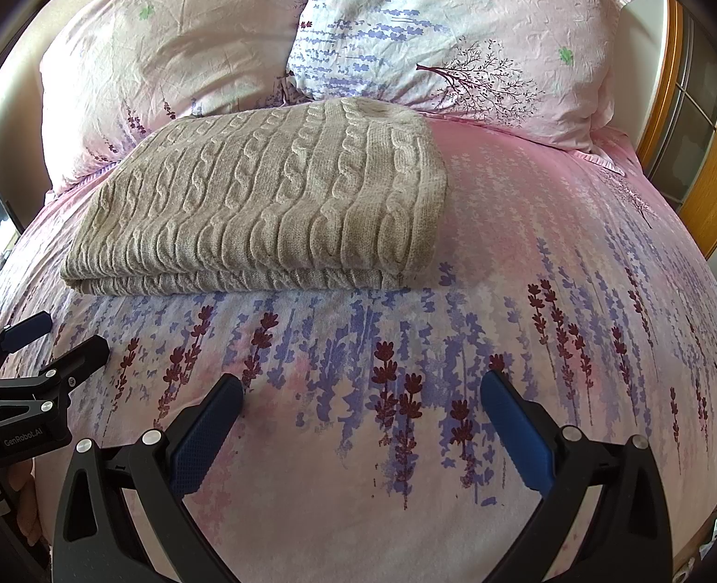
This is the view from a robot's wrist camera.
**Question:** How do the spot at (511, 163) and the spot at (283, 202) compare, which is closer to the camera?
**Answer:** The spot at (283, 202).

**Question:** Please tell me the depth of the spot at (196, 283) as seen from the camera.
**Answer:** About 133 mm.

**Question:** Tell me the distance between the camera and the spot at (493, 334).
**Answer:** About 124 mm.

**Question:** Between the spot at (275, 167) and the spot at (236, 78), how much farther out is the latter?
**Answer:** About 106 mm.

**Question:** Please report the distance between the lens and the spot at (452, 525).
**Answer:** About 73 mm.

